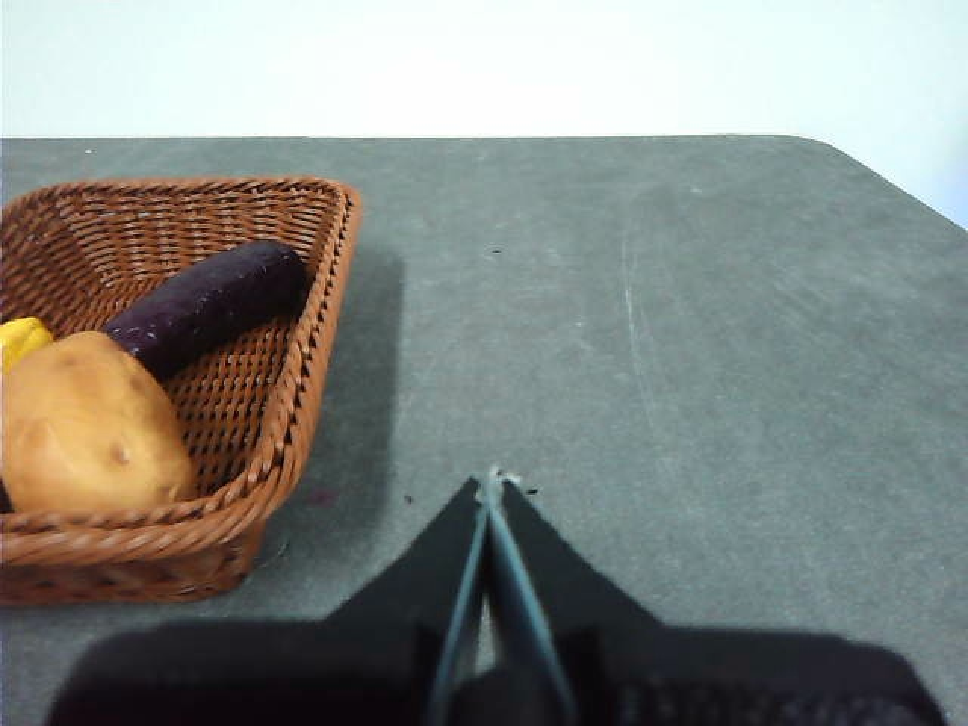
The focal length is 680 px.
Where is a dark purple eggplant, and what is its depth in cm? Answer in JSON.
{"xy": [250, 283], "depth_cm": 35.1}
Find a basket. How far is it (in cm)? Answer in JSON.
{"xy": [88, 245], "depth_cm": 39.9}
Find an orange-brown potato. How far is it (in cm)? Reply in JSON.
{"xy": [93, 434], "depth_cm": 22.5}
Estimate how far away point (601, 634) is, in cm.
5.7
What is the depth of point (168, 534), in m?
0.189
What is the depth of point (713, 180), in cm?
61.8
